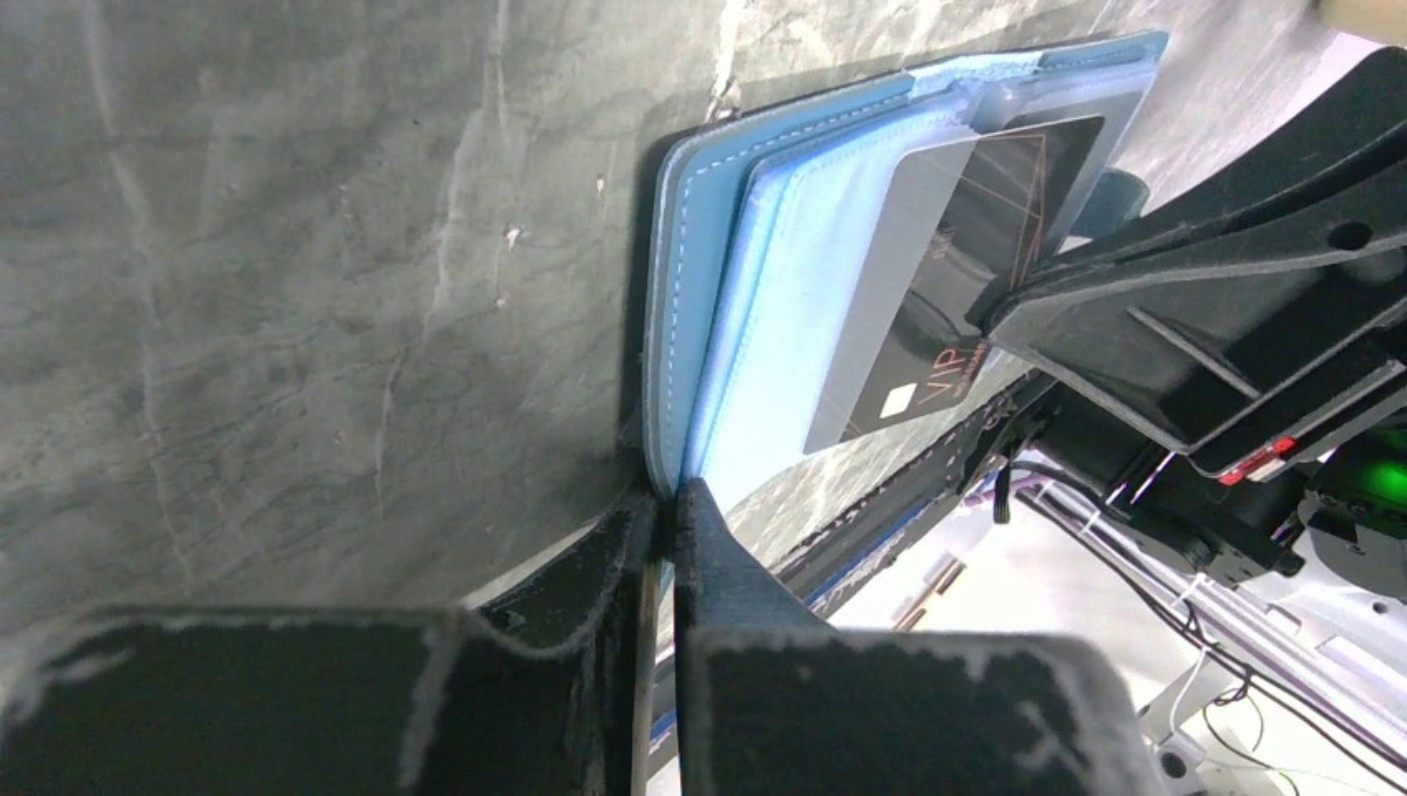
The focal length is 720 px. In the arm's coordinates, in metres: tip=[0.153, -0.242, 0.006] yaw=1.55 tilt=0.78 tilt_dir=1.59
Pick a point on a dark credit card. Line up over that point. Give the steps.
Dark credit card: pixel (946, 281)
Spot straight below the gripper: (658, 474)
Error right in the picture: about 0.075 m
Error up in the picture: about 0.020 m
Picture right, in the arm's axes = (cos(yaw), sin(yaw)) = (cos(1.55), sin(1.55)) = (0.021, 1.000)
Picture up, in the arm's axes = (-sin(yaw), cos(yaw)) = (-1.000, 0.021)
Move = error right * picture right + error up * picture up = 0.075 * (0.021, 1.000) + 0.020 * (-1.000, 0.021) = (-0.018, 0.075) m
Target = tip + move = (0.153, -0.242) + (-0.018, 0.075) = (0.135, -0.167) m
Length of the move = sqrt((-0.018)^2 + 0.075^2) = 0.077 m
Already lined up (within 0.02 m)? 0.077 >= 0.02, so no
